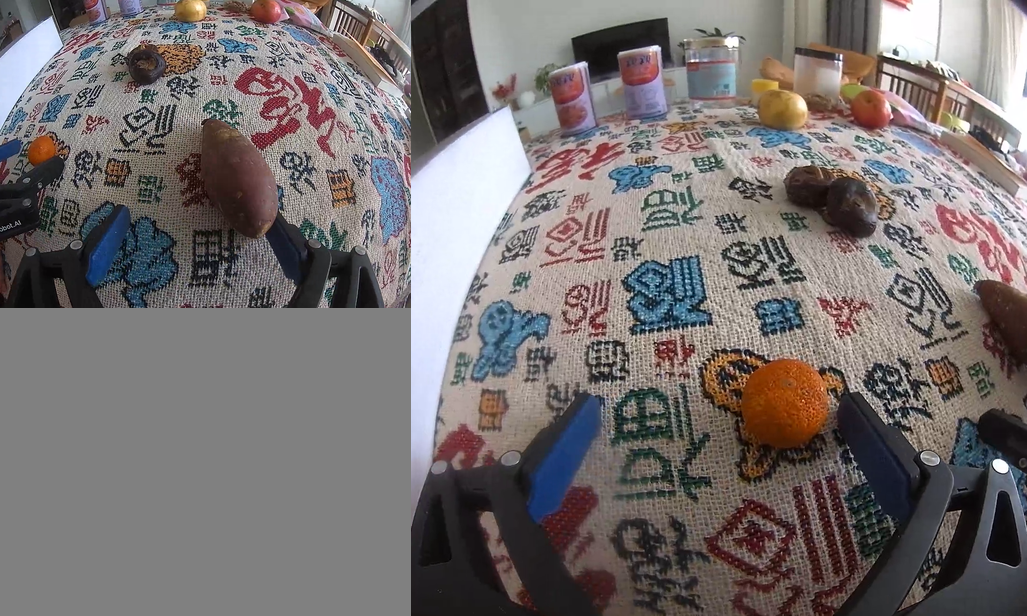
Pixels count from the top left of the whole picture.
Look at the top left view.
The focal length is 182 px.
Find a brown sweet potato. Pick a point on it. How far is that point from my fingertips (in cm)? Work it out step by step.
Where the fingertips would meet: at (195, 207), depth ~ 12.9 cm
Brown sweet potato: at (236, 175), depth ~ 8.9 cm
Ahead = object depth - fingertip depth = 8.9 - 12.9 = -4.0 cm
Right of the fingertips ~ 2.1 cm
Down from the fingertips ~ -2.7 cm
Distance = sqrt(ahead**2 + right**2 + down**2) = sqrt((-4.0)**2 + 2.1**2 + (-2.7)**2) = 5.3 cm
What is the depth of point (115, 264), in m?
0.10
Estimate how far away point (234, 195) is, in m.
0.09
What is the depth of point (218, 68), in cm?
19.4
